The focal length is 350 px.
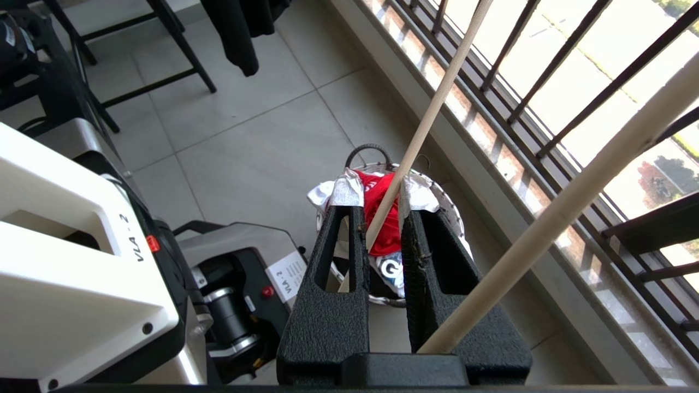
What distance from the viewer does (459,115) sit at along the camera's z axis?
1.08 metres

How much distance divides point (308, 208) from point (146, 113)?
76.1cm

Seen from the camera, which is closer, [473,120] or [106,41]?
[473,120]

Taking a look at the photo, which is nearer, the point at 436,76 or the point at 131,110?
the point at 436,76

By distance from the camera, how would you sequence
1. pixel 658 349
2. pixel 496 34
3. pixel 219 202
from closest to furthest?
1. pixel 658 349
2. pixel 496 34
3. pixel 219 202

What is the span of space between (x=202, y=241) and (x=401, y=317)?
626 millimetres

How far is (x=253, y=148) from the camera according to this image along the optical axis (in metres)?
1.34

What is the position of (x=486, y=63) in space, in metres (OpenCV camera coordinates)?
(0.405, -0.401, 1.071)

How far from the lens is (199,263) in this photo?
0.95 metres

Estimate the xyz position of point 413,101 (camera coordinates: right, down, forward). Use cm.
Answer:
(22.4, -34.2, 128.3)

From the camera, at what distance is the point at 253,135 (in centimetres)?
135.8

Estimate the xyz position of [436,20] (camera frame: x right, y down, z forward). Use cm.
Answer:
(26.4, -55.0, 111.0)

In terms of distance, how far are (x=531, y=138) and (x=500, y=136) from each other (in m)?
0.08

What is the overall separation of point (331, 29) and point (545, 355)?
143.5 cm

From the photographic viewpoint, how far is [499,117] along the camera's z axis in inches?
40.62

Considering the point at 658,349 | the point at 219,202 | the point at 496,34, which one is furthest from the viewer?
the point at 219,202

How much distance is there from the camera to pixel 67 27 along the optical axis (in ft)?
4.30

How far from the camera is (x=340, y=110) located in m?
1.38

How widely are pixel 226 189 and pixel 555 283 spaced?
109.5cm

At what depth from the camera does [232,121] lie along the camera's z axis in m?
1.38

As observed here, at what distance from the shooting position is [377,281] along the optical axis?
0.84m

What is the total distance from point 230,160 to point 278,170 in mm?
186

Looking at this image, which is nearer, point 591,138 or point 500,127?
point 591,138
